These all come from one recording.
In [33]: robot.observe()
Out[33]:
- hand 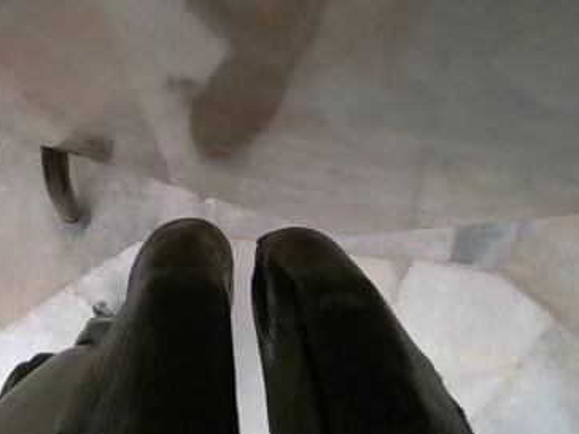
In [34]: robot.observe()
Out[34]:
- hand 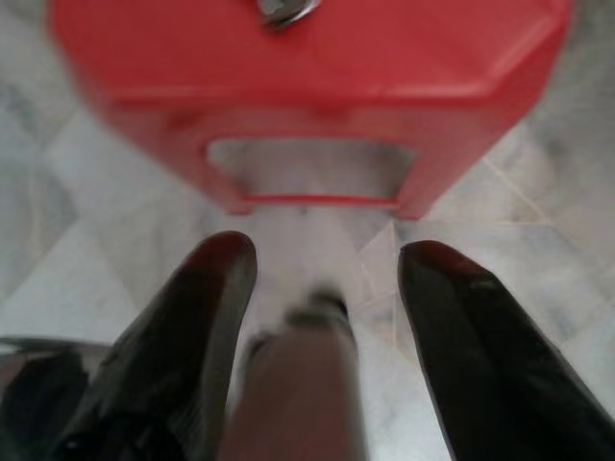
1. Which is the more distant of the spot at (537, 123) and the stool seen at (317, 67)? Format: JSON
{"result": "spot at (537, 123)"}
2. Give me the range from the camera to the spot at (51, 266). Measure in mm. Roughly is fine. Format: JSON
{"result_mm": 662}
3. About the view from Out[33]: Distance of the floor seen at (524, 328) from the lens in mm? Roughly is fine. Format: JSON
{"result_mm": 696}
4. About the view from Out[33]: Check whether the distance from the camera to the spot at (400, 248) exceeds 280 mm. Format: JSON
{"result": true}
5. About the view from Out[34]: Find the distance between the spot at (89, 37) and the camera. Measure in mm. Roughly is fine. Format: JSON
{"result_mm": 210}
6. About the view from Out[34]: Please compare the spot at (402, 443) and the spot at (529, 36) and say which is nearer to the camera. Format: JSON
{"result": "spot at (529, 36)"}
